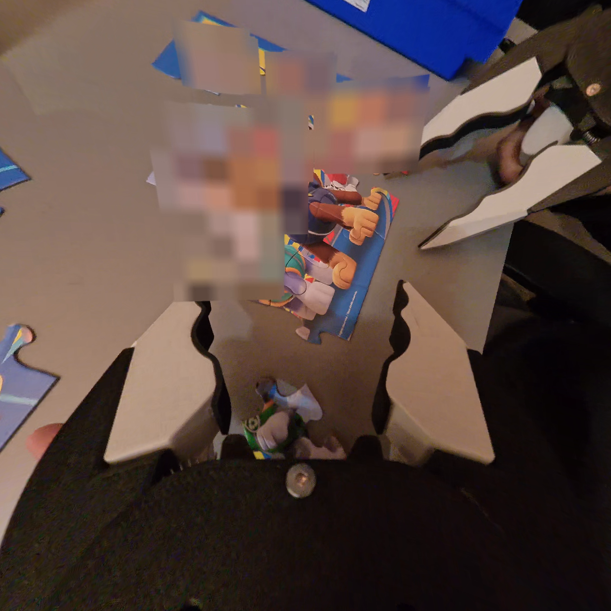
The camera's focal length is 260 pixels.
The spot at pixel 214,352 sits 0.16 m from the camera.
The estimated depth of the grey table seen at 82,231 from the camera is 0.16 m.
Comparing the blue box seen at 413,33 with the spot at pixel 75,589, the object at greater depth is the blue box seen at 413,33.
